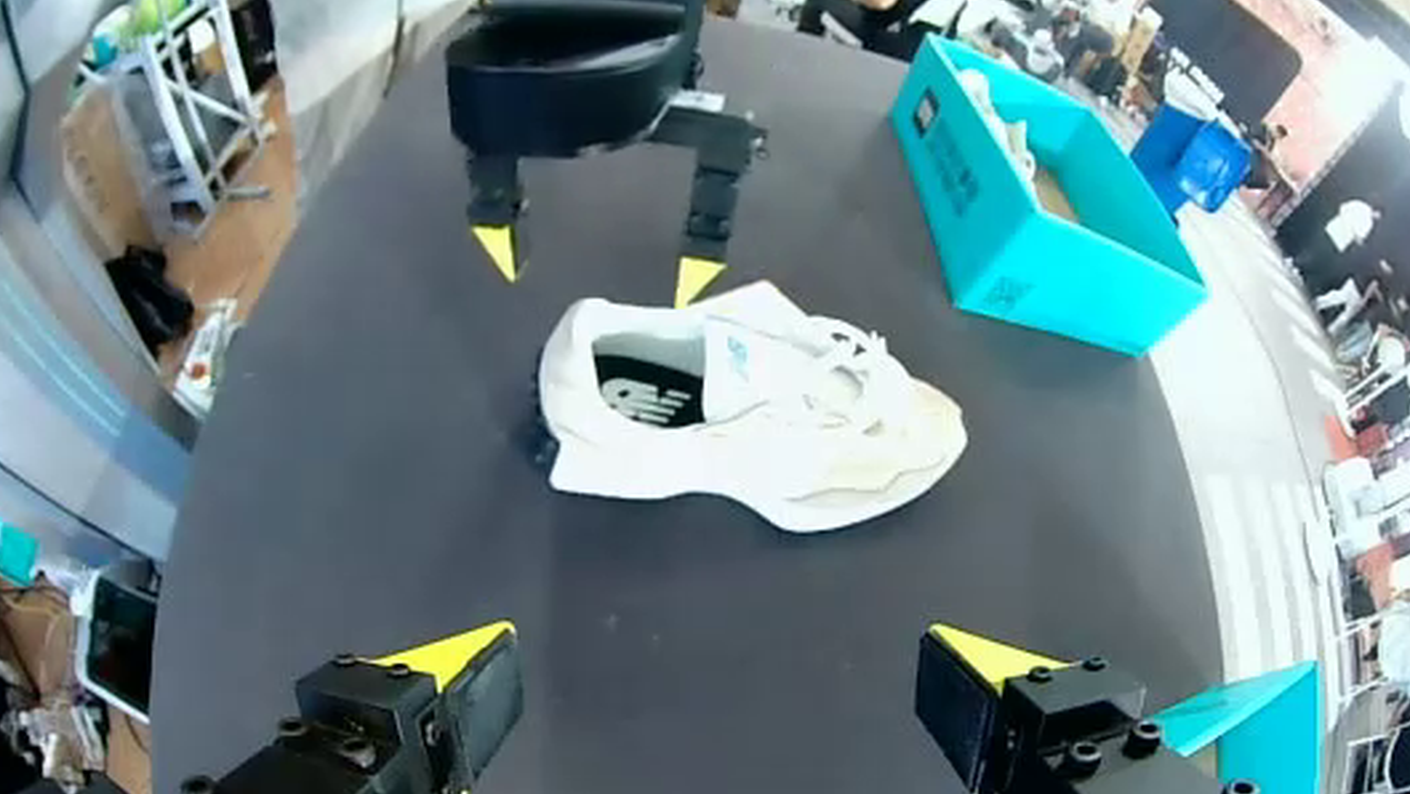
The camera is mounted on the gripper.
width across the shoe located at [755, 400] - 13.1 cm
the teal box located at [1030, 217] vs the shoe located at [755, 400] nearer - the shoe
